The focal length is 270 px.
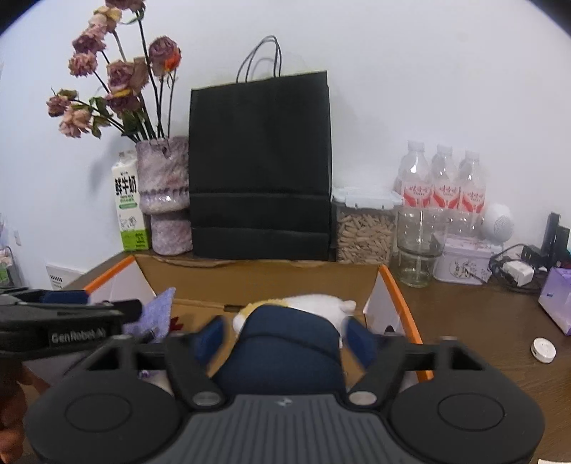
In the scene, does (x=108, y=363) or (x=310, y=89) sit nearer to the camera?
(x=108, y=363)

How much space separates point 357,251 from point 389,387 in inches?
15.58

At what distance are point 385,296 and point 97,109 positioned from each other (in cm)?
63.7

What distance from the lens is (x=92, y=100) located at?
14.71 inches

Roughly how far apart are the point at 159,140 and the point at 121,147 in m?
0.275

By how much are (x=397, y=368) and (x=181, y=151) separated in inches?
20.21

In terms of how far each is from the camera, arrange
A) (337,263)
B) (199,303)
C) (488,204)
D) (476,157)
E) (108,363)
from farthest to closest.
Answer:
(488,204) > (476,157) > (199,303) > (337,263) > (108,363)

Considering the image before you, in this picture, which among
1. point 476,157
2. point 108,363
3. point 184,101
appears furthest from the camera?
point 184,101

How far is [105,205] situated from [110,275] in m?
0.538

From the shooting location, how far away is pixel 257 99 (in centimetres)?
38.0

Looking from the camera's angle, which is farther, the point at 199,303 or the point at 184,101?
the point at 184,101

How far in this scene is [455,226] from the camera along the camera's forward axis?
42.7 cm

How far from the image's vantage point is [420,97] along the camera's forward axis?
1.320ft

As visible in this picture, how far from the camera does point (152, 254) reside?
537mm

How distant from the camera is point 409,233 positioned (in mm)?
404

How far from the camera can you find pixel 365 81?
0.417 m

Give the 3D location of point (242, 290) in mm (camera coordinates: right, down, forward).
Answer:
(-55, 41, 330)

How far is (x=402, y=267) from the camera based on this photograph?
413 mm

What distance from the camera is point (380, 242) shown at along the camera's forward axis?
0.427 metres

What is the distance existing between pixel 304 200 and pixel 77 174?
0.780 metres

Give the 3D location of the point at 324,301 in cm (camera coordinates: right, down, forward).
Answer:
(3.9, 4.5, 26.6)

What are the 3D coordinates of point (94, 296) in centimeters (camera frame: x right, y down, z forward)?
(-22.3, 4.5, 24.7)

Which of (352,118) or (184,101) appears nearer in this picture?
(352,118)
